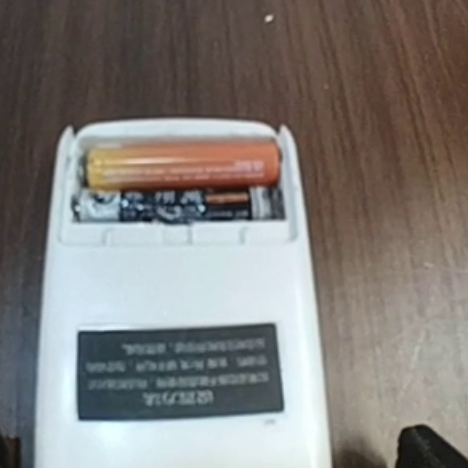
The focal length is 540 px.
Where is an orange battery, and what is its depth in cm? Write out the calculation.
Position in the image: (165, 164)
Edge pixels: (87, 167), (279, 162)
Span in pixels = sqrt((279 - 87)^2 + (167 - 162)^2) = 192 px
True span ≈ 4.3 cm
Distance = focal length * true span / span in pixels = 540 * 4.3 / 192 = 12.1 cm
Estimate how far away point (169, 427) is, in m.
0.09
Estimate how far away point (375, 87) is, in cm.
15.1
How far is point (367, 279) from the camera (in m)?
0.12
